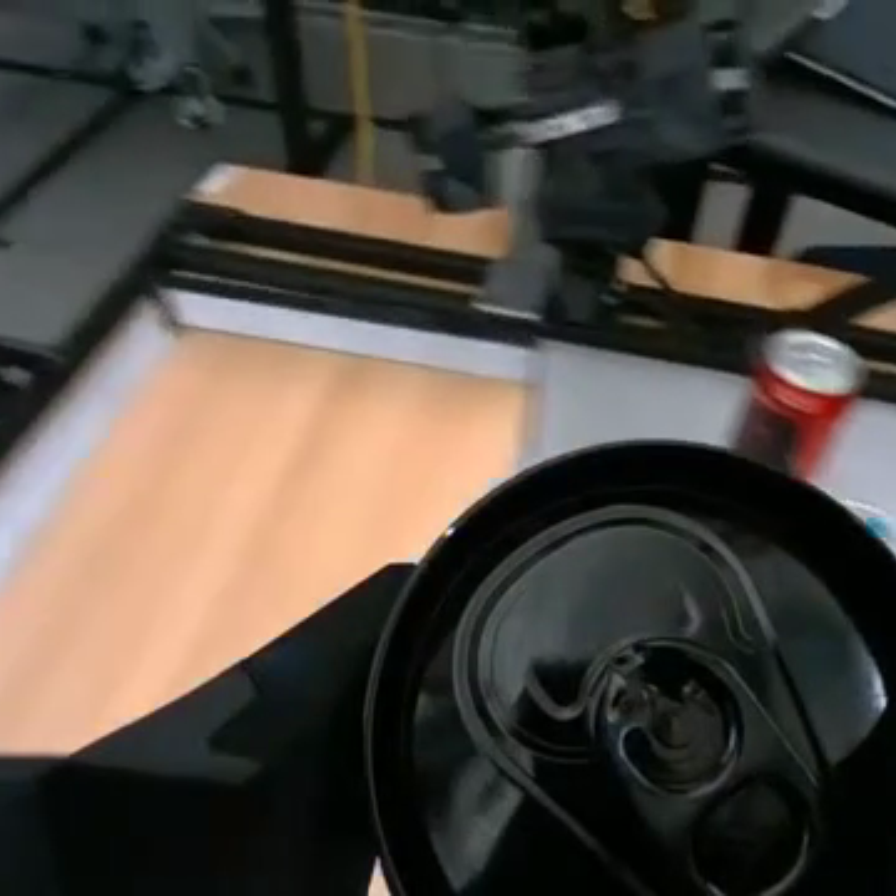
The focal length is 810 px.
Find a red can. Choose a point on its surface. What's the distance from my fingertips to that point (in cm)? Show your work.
Where the fingertips would meet: at (609, 596), depth ≈ 11.0 cm
Red can: at (807, 377), depth ≈ 49.1 cm
Ahead = object depth - fingertip depth = 49.1 - 11.0 = 38.1 cm
Right of the fingertips ≈ 15.6 cm
Down from the fingertips ≈ -6.7 cm
Distance = sqrt(ahead^2 + right^2 + down^2) = sqrt(38.1^2 + 15.6^2 + (-6.7)^2) = 41.7 cm
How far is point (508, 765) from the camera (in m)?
0.073
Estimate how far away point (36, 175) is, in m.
2.323
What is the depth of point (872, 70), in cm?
88.3
